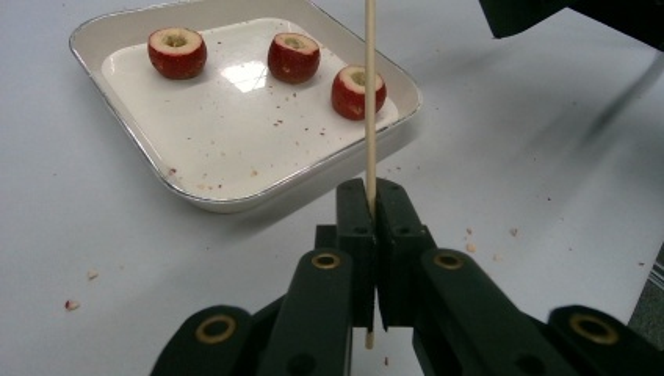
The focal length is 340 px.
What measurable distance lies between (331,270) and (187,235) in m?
0.09

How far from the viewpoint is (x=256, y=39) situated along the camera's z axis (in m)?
0.23

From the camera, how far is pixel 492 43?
299mm

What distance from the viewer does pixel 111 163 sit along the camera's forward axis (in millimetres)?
152

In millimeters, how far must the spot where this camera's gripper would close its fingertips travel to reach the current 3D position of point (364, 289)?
40

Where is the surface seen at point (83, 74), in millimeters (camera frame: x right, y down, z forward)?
(-135, -62, 183)

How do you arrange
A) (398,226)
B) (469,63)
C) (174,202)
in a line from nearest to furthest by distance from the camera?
1. (398,226)
2. (174,202)
3. (469,63)

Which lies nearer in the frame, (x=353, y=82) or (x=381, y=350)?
(x=381, y=350)

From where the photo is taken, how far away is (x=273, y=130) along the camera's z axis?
17.8 cm

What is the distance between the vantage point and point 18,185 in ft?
0.45

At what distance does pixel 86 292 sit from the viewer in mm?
118

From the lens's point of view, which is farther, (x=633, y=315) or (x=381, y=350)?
(x=633, y=315)

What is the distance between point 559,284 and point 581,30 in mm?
332

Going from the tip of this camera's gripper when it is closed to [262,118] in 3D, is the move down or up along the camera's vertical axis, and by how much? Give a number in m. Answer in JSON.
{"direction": "up", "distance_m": 0.045}

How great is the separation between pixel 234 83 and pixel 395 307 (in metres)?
0.16

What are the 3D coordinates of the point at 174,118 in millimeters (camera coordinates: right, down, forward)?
(-80, -36, 172)

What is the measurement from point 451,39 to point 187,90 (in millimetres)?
221

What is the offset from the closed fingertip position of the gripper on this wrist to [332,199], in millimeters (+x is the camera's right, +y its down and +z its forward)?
(-9, -2, 49)

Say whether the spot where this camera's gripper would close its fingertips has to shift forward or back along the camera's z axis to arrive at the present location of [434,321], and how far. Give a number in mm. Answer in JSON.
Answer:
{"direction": "back", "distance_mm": 49}

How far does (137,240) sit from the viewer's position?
0.13m

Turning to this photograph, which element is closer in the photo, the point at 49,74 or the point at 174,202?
the point at 174,202

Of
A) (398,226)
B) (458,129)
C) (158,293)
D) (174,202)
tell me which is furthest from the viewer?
(458,129)

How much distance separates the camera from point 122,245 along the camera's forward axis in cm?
13.0

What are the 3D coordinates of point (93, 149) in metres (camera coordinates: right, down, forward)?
(-0.110, -0.018, 0.155)

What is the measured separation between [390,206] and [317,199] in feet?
0.26

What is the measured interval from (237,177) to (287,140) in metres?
0.04

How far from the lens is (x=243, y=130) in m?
0.17
